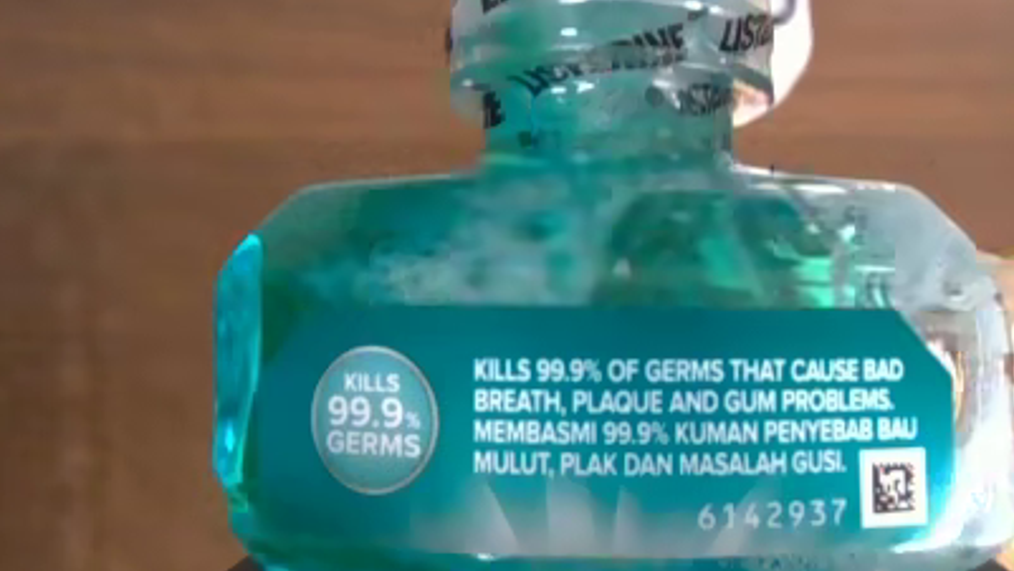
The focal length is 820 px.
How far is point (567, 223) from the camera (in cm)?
6.7
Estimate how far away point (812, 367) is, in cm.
6.5
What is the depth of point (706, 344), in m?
0.065
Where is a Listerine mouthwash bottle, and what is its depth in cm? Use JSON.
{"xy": [615, 453], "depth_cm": 6.3}
